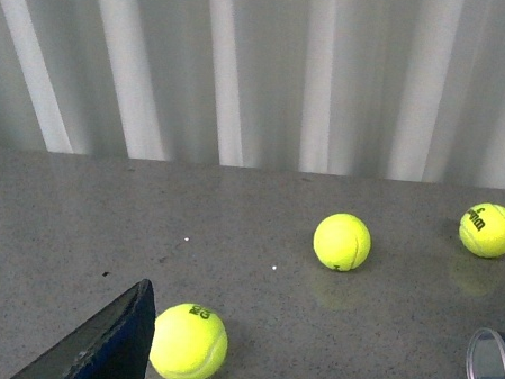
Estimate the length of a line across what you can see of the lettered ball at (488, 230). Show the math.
True size ≈ 6.7 cm
Opposite edges: (488, 202), (488, 256)
Size in the image = 256 − 202 = 54 px
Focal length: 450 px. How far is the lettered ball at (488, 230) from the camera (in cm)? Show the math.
Distance from the camera = focal length × true size ÷ size in the image = 450 × 6.7 ÷ 54 = 55.8 cm
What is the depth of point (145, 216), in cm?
60.7
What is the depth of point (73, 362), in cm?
7.2
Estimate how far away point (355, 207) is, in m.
0.660
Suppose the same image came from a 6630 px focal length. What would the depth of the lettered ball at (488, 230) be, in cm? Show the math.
Distance from the camera = focal length × true size ÷ size in the image = 6630 × 6.7 ÷ 54 = 822.6 cm
